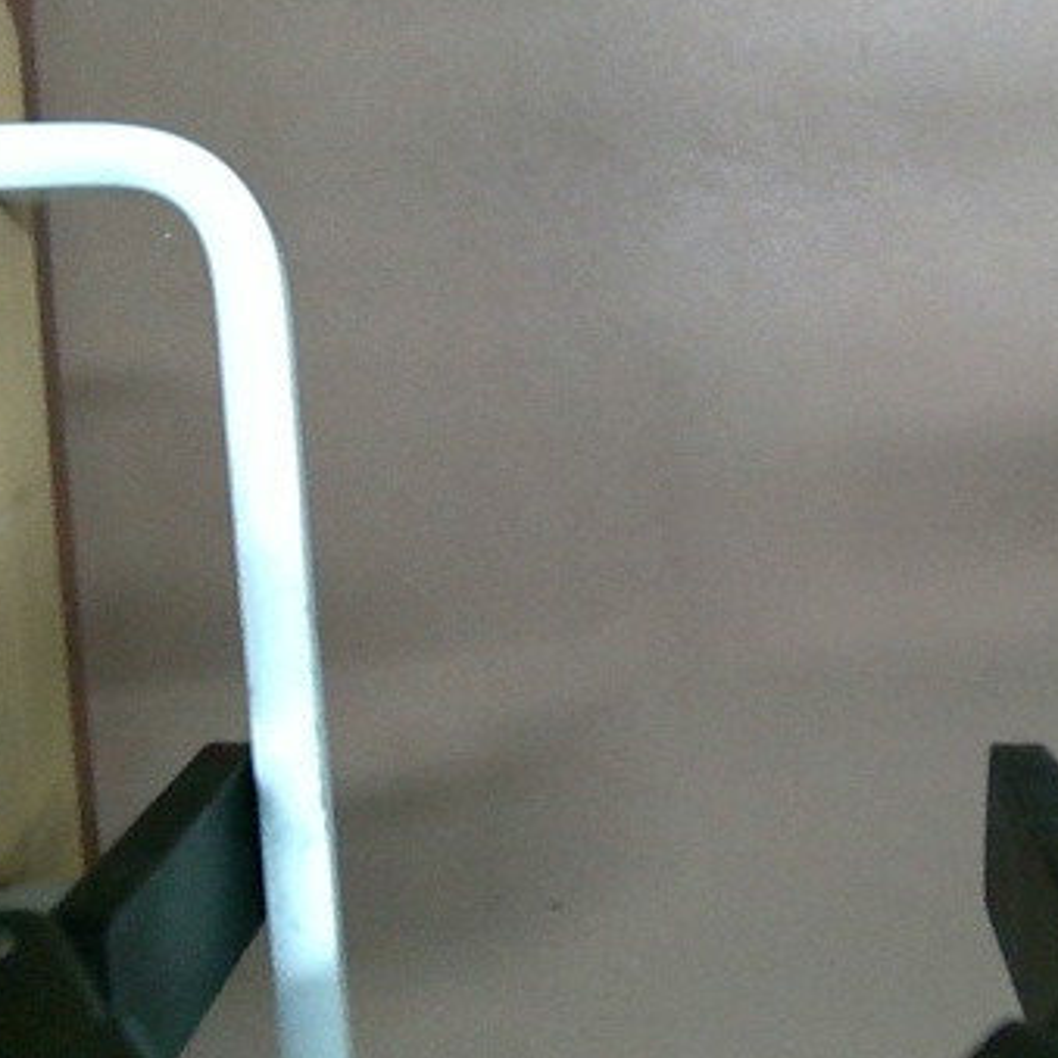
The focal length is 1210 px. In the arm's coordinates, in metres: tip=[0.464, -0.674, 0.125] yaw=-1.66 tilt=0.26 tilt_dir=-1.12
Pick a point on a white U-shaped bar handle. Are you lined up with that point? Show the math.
White U-shaped bar handle: pixel (29, 160)
Spot straight below the gripper: (548, 635)
Gap right in the image ≈ -0.071 m
Gap up in the image ≈ 0.084 m
Image right, in the arm's axes = (cos(yaw), sin(yaw)) = (cos(-1.66), sin(-1.66)) = (-0.089, -0.996)
Image up, in the arm's axes = (-sin(yaw), cos(yaw)) = (0.996, -0.089)
Move = gap right × image right + gap up × image up = -0.071 × (-0.089, -0.996) + 0.084 × (0.996, -0.089) = (0.090, 0.063) m
Target = tip + move = (0.464, -0.674) + (0.090, 0.063) = (0.554, -0.611) m
Length of the move = √(0.090² + 0.063²) = 0.110 m
Lined up (within 0.02 m)? 0.110 ≥ 0.02, so no
